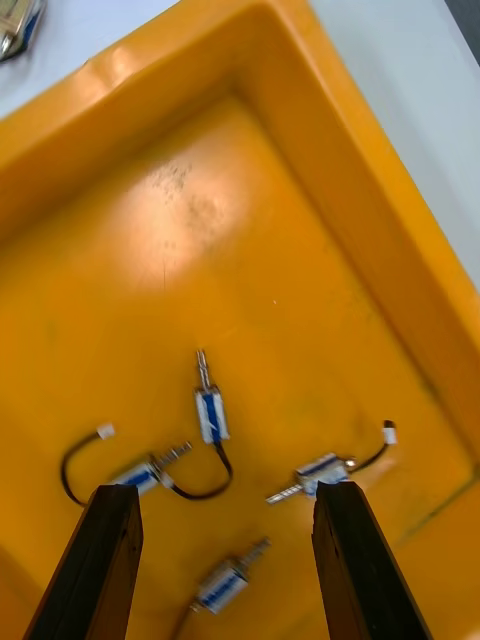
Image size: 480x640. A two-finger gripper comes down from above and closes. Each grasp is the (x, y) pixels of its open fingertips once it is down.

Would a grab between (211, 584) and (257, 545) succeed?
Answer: No

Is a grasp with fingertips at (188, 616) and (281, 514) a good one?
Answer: Yes

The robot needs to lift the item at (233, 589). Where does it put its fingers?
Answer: [[215, 545], [253, 583]]

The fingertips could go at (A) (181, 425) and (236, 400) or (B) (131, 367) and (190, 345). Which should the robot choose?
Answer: A

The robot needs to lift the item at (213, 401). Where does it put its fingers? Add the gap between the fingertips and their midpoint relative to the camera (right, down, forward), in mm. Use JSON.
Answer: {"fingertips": [[176, 405], [237, 391]], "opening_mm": 37, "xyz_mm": [-14, 53, 235]}

